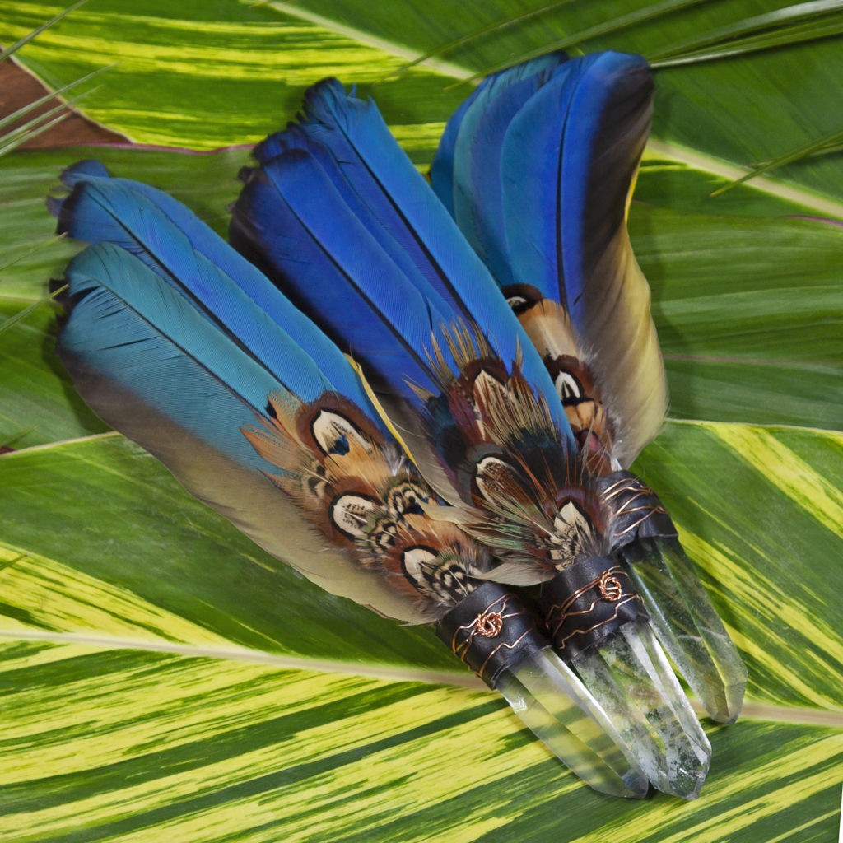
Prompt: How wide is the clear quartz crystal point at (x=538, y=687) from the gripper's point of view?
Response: 0.02 metres

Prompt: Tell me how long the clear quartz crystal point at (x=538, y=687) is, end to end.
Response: 0.07 metres

